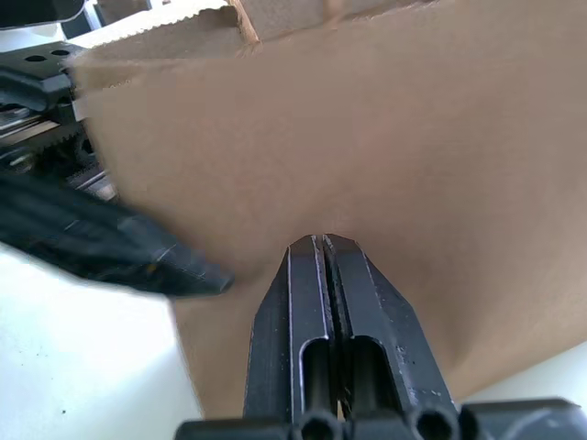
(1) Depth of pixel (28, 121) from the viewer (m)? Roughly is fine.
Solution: 0.11 m
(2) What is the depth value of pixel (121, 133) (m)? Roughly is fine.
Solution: 0.08 m
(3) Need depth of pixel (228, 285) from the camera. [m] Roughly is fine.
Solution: 0.09 m
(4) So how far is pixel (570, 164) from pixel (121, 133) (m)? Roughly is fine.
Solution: 0.12 m
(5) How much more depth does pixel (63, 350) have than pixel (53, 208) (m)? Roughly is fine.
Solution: 0.10 m
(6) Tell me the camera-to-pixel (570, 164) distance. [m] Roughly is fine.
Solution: 0.10 m
